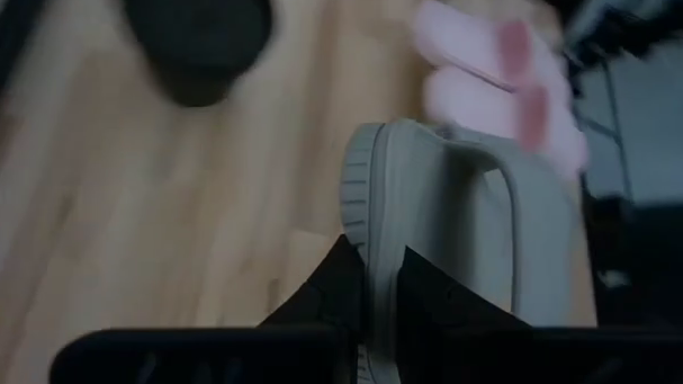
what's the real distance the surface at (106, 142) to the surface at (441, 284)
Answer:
I'd say 328 millimeters.
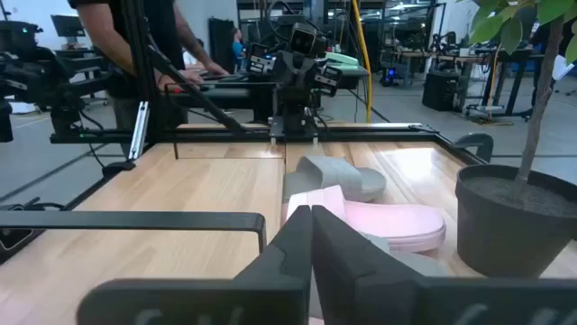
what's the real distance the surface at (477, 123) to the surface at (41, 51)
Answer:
I'd say 4597 millimeters.
